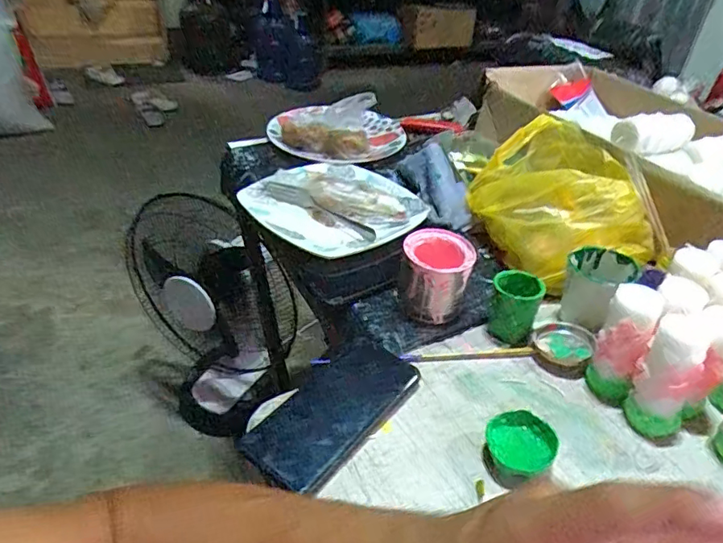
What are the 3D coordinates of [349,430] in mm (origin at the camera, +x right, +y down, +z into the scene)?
(-10, 133, 438)

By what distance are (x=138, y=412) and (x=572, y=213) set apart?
1.317 meters

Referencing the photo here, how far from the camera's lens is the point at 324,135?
876 mm

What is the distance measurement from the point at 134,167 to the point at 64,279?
1.088 m

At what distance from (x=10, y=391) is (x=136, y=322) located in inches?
16.54

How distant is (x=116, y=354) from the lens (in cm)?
167.8

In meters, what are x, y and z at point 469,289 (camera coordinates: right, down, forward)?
(0.125, 0.021, 0.607)

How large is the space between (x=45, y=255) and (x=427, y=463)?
2139 millimetres

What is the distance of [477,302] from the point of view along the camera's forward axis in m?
0.592

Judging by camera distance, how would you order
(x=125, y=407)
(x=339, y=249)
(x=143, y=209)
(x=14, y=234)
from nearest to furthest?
(x=339, y=249) < (x=143, y=209) < (x=125, y=407) < (x=14, y=234)

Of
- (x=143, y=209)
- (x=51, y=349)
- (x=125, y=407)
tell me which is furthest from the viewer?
(x=51, y=349)

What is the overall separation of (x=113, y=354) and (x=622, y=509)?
172.1 centimetres

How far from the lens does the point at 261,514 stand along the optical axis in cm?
32.4

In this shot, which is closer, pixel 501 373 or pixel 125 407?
pixel 501 373

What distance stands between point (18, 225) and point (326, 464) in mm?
2127

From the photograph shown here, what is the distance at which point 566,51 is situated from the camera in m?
1.088

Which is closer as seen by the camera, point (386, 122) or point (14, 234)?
point (386, 122)

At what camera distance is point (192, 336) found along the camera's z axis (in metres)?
1.404

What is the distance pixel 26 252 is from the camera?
6.968 feet

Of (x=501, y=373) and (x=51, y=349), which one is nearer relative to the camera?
(x=501, y=373)

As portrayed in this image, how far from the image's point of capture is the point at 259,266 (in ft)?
3.930

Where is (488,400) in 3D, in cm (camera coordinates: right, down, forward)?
(11.9, 12.1, 49.2)

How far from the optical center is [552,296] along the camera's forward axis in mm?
606
